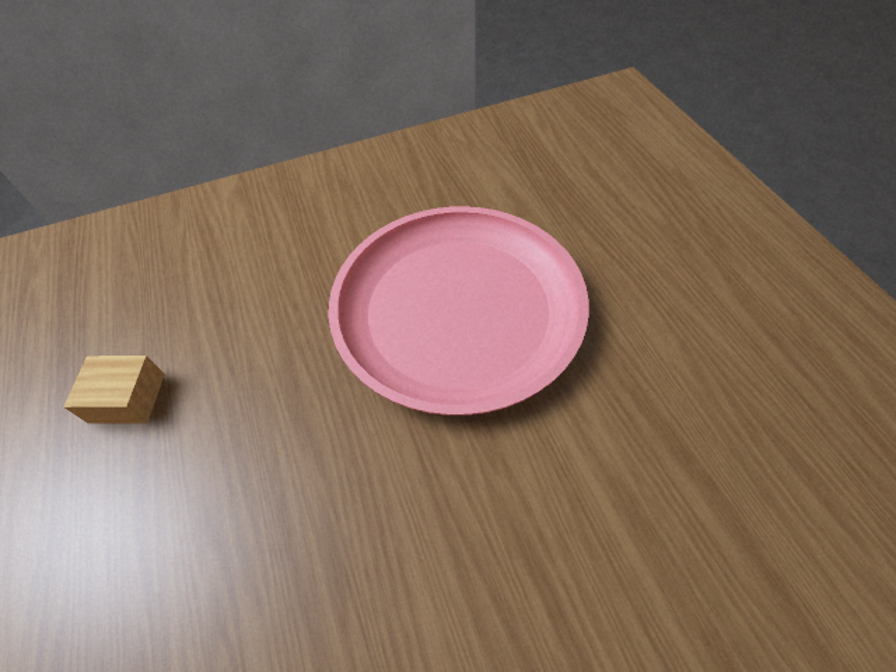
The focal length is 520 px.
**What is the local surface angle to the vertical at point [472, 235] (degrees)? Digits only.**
68

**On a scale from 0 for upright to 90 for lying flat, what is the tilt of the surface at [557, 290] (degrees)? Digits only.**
64

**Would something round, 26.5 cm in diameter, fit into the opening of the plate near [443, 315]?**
No

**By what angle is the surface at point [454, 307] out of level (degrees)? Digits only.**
0

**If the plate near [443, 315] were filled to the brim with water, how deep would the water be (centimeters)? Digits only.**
1.1

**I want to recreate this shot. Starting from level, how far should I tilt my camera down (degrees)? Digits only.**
56

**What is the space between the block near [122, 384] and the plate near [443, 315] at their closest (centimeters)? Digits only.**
8.9

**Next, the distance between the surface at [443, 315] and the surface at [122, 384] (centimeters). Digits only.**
15.8

